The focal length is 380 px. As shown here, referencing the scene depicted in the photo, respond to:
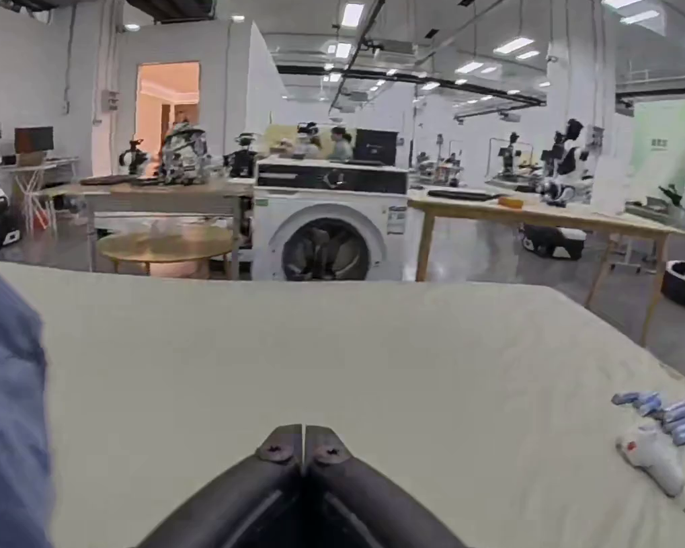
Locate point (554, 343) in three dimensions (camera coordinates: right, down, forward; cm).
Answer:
(44.9, 14.6, 72.6)

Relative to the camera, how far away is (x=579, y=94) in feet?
17.18

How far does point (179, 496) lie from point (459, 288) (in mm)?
860

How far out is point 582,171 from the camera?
359.5cm

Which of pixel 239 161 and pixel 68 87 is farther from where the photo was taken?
pixel 68 87

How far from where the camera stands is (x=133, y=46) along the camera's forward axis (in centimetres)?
509.6

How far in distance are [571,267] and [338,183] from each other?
3.67 m

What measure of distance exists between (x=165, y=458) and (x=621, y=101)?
337.84 inches

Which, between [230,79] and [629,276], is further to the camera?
[230,79]

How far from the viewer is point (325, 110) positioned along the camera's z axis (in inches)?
303.90

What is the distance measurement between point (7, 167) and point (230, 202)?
13.323 feet

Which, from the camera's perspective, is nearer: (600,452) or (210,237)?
(600,452)

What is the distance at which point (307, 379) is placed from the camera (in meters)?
0.57

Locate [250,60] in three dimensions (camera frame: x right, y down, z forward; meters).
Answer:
(-1.491, -3.619, 5.672)

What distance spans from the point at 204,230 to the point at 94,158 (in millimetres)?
4584

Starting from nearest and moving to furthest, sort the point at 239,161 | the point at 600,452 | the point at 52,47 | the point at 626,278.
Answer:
the point at 600,452
the point at 239,161
the point at 626,278
the point at 52,47

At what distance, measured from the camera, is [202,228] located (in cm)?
206.1

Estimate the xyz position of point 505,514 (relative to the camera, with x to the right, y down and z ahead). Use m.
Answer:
(0.182, 0.257, 0.339)

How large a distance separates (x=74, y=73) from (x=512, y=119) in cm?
816.5

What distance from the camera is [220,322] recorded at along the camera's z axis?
72.0cm

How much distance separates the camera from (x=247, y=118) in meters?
5.99

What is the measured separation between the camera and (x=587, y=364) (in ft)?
2.12

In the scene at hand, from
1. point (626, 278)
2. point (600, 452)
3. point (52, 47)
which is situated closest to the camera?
point (600, 452)
